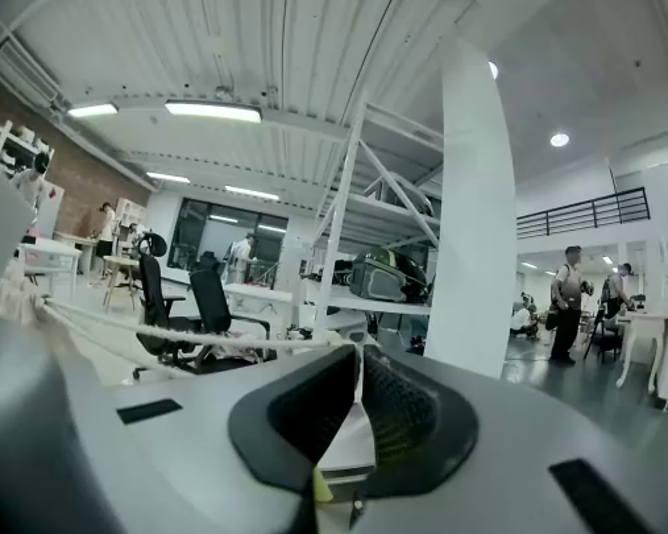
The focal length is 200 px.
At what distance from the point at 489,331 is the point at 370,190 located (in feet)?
2.915

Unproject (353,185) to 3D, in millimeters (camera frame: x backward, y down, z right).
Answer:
(-1543, -669, 153)

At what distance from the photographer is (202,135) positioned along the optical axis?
2681 mm

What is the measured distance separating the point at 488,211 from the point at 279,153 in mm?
3352

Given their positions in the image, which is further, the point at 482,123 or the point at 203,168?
the point at 203,168

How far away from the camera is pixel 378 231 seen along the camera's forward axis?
126.4 centimetres

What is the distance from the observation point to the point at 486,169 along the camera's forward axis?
1.936 ft

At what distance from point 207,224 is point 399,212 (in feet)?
19.779

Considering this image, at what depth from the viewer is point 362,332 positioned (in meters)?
1.341

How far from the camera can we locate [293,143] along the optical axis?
105.81 inches

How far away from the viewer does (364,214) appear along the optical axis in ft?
3.167

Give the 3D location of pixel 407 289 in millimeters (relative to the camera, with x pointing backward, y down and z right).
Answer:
(-920, 113, 354)

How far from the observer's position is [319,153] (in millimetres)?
2866

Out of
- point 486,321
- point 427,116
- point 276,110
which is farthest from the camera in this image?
point 276,110

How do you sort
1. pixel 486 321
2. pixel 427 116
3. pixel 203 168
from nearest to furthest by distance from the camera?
1. pixel 486 321
2. pixel 427 116
3. pixel 203 168

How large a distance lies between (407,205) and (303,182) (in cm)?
373.2

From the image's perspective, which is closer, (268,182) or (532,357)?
(532,357)

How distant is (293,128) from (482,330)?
8.575 feet

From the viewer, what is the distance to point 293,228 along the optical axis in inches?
207.57

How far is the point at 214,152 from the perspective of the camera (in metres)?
3.238

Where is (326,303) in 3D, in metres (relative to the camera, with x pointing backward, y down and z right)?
(-0.708, 0.131, -0.029)

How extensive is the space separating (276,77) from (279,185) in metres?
2.672

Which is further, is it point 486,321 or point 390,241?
point 390,241
